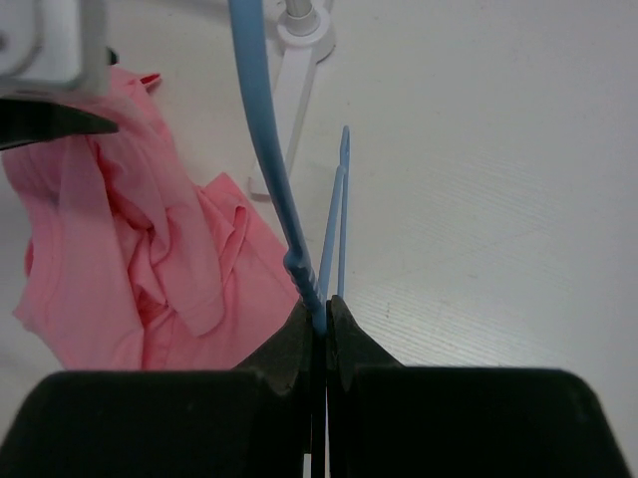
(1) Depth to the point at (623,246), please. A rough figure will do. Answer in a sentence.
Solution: The distance between the lens and the point at (623,246) is 13 in.
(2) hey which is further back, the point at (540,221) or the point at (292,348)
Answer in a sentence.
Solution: Between the point at (540,221) and the point at (292,348), the one lying at greater depth is the point at (540,221).
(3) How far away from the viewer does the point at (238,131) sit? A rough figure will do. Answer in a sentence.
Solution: Measured from the camera, the point at (238,131) is 15 in away.
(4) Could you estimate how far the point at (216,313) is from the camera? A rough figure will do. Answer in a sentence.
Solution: The estimated depth of the point at (216,313) from the camera is 12 in.
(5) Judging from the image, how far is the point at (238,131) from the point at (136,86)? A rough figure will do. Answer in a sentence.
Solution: The segment joining the point at (238,131) and the point at (136,86) has a length of 4 in.
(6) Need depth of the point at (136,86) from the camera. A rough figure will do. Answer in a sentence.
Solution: The distance from the camera to the point at (136,86) is 15 in.
